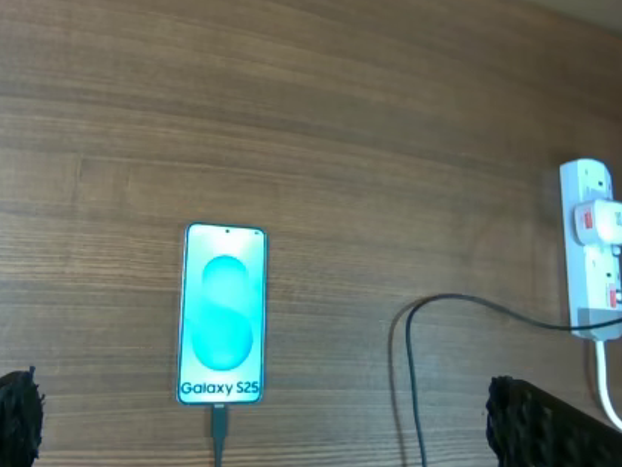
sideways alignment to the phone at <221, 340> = 1.7 in to the left
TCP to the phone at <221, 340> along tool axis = 9.6 in
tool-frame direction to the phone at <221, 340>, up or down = down
